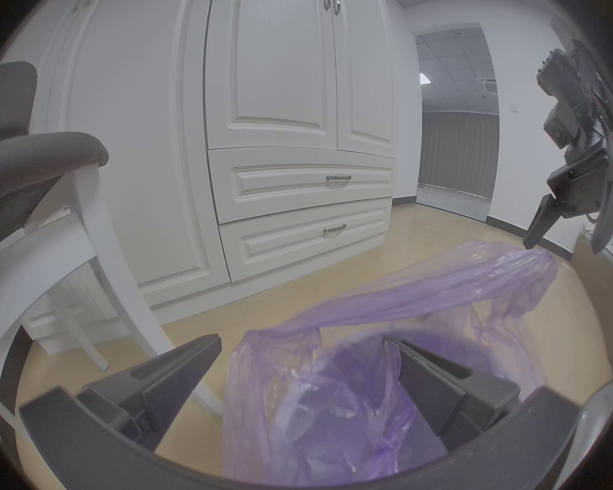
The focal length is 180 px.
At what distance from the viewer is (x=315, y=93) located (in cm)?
42.9

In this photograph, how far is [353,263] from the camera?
29.30 inches

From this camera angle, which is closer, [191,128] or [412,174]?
[191,128]

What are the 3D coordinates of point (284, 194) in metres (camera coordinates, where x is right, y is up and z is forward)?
(-0.063, 0.144, 0.492)

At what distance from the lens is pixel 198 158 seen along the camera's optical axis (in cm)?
33.6

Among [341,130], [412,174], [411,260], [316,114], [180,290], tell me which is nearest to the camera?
[180,290]

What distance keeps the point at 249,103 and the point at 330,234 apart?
0.488m

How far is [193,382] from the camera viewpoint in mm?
57

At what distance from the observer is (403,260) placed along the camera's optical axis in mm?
765

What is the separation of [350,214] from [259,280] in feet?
1.394

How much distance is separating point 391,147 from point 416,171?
1.693 m

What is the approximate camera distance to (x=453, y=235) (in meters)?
1.072

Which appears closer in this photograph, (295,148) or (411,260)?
(295,148)

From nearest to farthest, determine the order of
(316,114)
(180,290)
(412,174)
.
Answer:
(180,290) < (316,114) < (412,174)

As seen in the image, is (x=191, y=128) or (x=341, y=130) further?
(x=341, y=130)

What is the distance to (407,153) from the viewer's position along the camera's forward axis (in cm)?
173.4

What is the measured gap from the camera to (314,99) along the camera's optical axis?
17.18 inches

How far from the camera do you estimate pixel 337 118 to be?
50.3 cm

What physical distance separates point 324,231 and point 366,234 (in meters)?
0.269

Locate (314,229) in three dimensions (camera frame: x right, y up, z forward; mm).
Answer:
(29, 52, 607)

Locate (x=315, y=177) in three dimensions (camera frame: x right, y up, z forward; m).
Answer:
(0.027, 0.209, 0.526)

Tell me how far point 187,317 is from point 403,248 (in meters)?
1.014

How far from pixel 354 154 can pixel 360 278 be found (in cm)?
45.6
